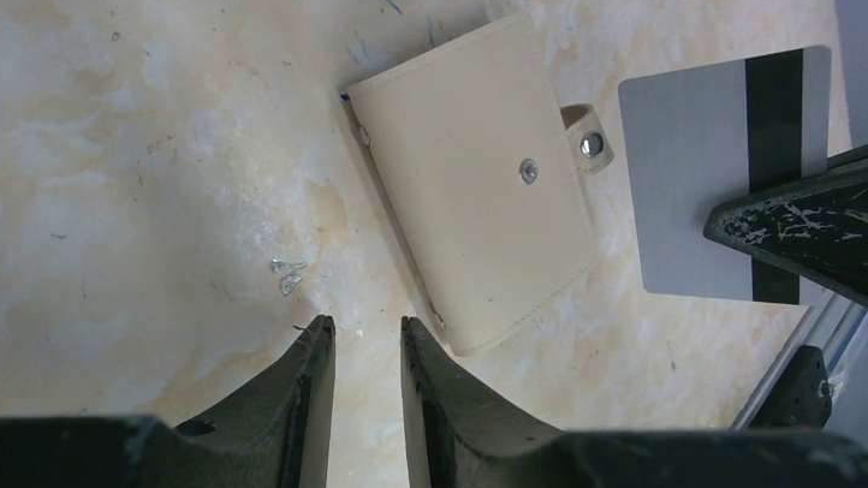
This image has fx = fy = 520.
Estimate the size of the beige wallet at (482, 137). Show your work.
Real size ≈ 10.2 cm
Edge pixels: (443, 46), (551, 297)
Apparent size = √((551 − 443)² + (297 − 46)²) = 273 px
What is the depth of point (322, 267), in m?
0.17
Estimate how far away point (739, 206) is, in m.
0.16
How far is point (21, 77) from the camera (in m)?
0.12
